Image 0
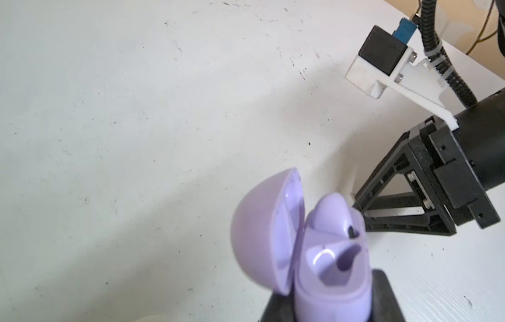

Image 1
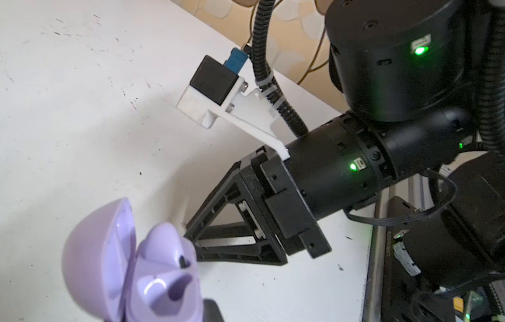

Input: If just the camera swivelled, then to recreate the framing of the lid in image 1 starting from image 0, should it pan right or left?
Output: Right
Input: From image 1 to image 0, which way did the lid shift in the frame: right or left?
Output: Right
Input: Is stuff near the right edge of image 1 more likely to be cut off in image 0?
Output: Yes
